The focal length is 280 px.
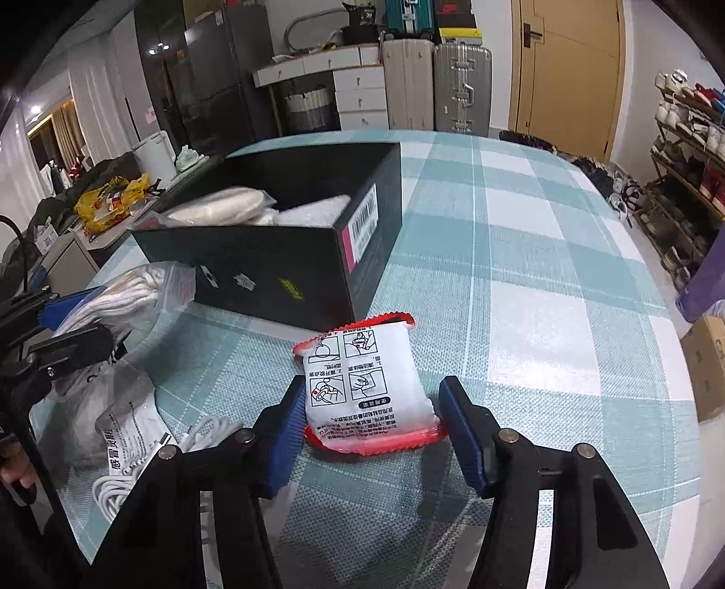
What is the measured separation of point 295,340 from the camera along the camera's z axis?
0.528ft

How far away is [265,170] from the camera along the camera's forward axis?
0.690 ft

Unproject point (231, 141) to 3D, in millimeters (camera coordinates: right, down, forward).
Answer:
(-1250, -1486, 1822)

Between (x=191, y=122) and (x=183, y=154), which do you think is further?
(x=191, y=122)

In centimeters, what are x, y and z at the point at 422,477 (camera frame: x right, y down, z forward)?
(2.1, 7.4, 10.8)

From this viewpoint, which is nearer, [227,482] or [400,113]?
[227,482]

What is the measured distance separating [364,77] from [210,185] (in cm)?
176.6

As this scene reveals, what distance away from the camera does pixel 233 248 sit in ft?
0.410

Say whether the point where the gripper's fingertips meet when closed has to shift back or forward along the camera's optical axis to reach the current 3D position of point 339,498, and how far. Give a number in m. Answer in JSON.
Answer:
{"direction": "back", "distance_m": 0.025}

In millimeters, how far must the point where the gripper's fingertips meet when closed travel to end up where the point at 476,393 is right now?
51

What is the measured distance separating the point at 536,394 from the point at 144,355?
0.270 meters

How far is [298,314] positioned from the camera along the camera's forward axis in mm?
153

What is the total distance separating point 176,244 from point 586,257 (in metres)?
0.314

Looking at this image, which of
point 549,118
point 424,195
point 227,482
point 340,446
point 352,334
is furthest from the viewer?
point 549,118

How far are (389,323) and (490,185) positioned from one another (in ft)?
0.786

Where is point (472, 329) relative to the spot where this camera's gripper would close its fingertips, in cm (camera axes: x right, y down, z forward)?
(5.6, -2.7, 2.7)

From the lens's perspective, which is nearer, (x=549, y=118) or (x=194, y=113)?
(x=549, y=118)

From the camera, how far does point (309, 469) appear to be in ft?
0.373

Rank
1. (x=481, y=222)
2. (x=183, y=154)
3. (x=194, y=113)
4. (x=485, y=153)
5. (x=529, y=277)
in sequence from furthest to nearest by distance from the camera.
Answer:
(x=194, y=113) > (x=183, y=154) > (x=485, y=153) > (x=481, y=222) > (x=529, y=277)

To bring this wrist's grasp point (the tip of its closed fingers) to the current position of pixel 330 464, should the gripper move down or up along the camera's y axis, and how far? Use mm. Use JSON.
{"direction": "down", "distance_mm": 34}

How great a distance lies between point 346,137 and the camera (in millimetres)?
424

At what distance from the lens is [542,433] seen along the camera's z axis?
0.370 feet

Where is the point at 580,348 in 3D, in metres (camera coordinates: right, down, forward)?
(0.128, 0.022, 0.139)

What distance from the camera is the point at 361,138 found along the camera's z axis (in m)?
0.411

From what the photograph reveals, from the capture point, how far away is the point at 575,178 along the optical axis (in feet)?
0.984

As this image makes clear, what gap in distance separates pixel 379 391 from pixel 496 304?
103mm

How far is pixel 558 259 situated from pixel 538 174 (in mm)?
197
